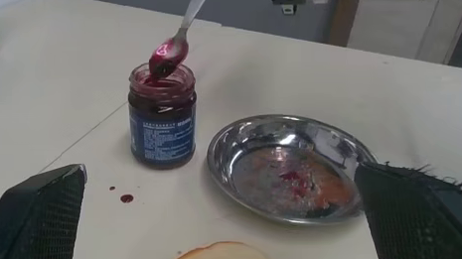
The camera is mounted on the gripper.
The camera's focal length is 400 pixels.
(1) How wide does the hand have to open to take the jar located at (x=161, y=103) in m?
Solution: Edge to edge, the jar located at (x=161, y=103) spans 0.053 meters.
